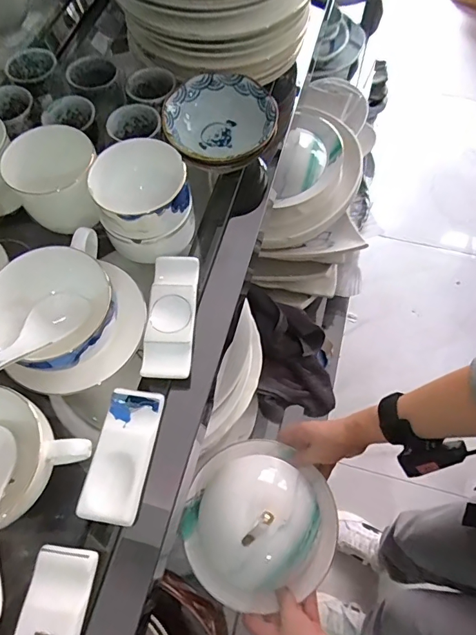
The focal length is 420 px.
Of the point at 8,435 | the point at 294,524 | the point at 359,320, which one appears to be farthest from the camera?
the point at 359,320

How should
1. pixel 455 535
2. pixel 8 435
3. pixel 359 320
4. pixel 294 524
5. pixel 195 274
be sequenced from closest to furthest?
pixel 8 435
pixel 195 274
pixel 294 524
pixel 455 535
pixel 359 320

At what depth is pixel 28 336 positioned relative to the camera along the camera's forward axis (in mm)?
285

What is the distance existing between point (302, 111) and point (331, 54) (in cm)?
45.9

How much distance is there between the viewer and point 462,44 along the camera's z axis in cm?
178.4

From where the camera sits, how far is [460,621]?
0.56 m

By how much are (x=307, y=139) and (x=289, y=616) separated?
602mm

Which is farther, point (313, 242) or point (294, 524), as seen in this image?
point (313, 242)

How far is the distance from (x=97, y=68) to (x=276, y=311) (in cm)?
37.3

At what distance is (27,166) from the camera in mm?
353

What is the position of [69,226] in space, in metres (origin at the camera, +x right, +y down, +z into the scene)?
(-0.142, -0.076, 0.357)

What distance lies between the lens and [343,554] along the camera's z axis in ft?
3.50

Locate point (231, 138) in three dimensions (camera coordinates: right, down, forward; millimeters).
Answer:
(-6, -170, 401)

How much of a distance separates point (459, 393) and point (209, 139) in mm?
350

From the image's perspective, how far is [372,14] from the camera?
107.8cm

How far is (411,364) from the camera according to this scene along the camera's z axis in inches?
52.92

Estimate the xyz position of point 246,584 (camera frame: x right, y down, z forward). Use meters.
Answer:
(0.010, 0.316, 0.502)

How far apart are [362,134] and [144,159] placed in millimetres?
653

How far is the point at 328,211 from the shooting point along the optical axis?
0.61 meters

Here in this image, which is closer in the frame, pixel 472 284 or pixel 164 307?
pixel 164 307

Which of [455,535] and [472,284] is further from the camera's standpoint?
[472,284]

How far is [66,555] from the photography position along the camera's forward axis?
263mm

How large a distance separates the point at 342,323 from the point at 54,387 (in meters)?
1.10
